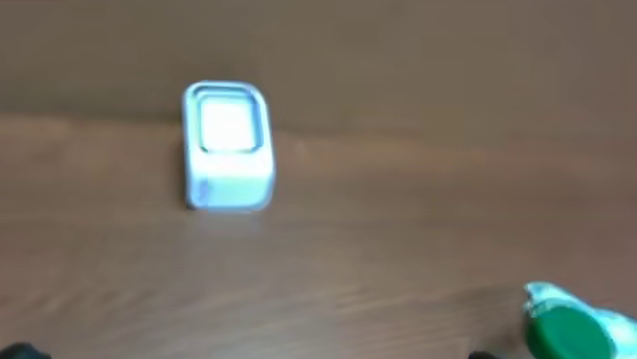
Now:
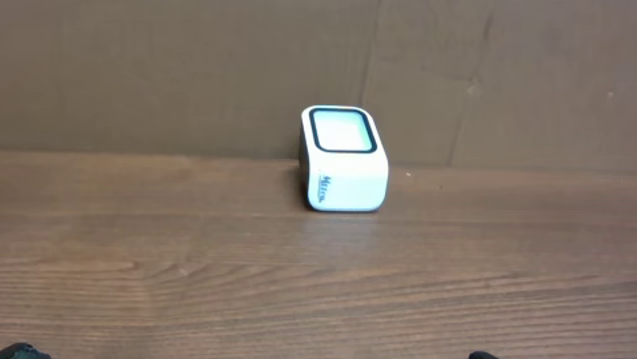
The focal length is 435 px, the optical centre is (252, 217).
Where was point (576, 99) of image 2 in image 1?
[471, 77]
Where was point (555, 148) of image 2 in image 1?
[444, 119]
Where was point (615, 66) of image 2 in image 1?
[512, 49]
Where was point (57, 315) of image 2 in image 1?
out of view
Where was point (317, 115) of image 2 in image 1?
[202, 98]
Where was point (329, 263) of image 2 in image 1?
[201, 286]
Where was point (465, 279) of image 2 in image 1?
[323, 300]
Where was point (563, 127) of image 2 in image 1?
[455, 101]
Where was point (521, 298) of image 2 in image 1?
[366, 320]
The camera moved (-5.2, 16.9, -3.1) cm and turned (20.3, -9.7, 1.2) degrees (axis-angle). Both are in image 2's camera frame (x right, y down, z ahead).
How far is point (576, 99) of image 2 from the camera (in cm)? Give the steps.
Same point in image 1: (471, 77)
Lens distortion: small
Corrected for the turn = (471, 77) rotated by (-20.3, 9.7, -1.2) degrees = (556, 225)
Parallax in y = 225 - 99 = 126 px
Pixels from centre = 225 - 217 = 8 px
Depth = (focal length * move down - pixels from centre * move ahead) / parallax = (435 * 16.9 - 8 * (-3.1)) / 126 = (7351.5 - (-24.8)) / 126 = 7376.3 / 126 = 58.5 cm
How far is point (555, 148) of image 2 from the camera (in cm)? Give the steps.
Same point in image 1: (444, 119)
Lens distortion: small
Corrected for the turn = (444, 119) rotated by (-20.3, 9.7, -1.2) degrees = (535, 268)
Parallax in y = 268 - 148 = 120 px
Pixels from centre = 268 - 217 = 51 px
Depth = (focal length * move down - pixels from centre * move ahead) / parallax = (435 * 16.9 - 51 * (-3.1)) / 120 = (7351.5 - (-158.1)) / 120 = 7509.6 / 120 = 62.6 cm
